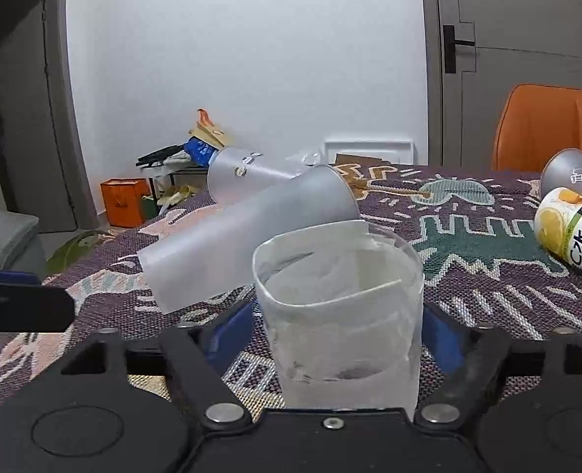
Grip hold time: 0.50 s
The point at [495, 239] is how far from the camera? about 0.33 m
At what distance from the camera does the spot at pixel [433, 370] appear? about 0.20 m
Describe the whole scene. A pale translucent cup stands between the dark jaws of a gripper, over a surface covered with a dark patterned cloth. Silvery cylinders and a yellow and white container lie on the cloth. Behind them are a white wall, grey doors and an orange chair.
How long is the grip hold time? The grip hold time is 0.50 s.
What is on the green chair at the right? The chair is orange, and nothing is visible on it.
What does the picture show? A dark gripper is around a pale translucent cup on a patterned cloth, with other containers lying behind it.
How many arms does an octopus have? An octopus has eight arms.
